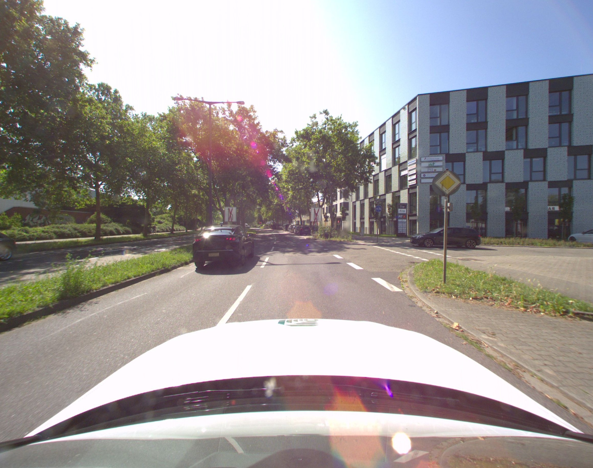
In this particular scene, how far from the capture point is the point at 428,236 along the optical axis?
56.0ft

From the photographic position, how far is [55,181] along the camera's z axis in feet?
73.2

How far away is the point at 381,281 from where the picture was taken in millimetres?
6679

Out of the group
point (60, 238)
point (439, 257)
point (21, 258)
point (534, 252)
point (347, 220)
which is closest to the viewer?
point (439, 257)

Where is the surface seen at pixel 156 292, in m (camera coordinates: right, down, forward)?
(-3.38, 1.38, 6.01)

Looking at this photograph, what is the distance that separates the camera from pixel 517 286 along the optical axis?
5166mm

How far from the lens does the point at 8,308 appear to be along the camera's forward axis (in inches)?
163

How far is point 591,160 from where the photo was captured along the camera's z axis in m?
27.2

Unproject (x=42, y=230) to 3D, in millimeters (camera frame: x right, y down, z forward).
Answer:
(-29311, -410, 28271)

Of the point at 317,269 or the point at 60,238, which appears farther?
the point at 60,238

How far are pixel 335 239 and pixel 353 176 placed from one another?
6.93 m

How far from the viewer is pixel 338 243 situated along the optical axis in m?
20.6

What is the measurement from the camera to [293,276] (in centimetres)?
743

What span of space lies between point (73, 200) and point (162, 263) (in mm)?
27052

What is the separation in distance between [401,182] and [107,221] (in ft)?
163

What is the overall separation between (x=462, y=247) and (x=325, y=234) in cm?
1203

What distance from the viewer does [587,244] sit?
61.2ft

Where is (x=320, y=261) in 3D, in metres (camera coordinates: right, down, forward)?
(1.07, 1.16, 10.89)

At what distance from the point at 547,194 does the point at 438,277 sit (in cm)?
3317

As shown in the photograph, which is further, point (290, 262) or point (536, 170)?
point (536, 170)

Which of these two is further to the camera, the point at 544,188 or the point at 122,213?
the point at 122,213

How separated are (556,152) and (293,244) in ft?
105

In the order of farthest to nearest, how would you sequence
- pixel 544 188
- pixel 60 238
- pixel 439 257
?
pixel 60 238
pixel 544 188
pixel 439 257
